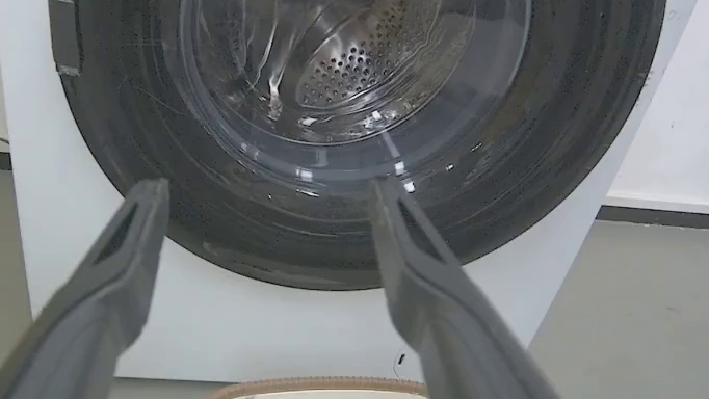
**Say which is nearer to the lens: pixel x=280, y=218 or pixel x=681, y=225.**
Pixel x=280, y=218.

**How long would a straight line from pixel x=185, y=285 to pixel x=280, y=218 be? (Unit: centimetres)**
Around 14.5 centimeters.

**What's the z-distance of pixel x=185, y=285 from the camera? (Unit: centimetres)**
Around 56.4 centimeters.

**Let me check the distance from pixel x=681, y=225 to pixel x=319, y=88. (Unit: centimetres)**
Around 116.2 centimeters.

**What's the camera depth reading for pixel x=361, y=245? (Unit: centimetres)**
Around 52.8 centimeters.

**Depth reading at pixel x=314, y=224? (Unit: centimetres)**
Around 52.7 centimeters.

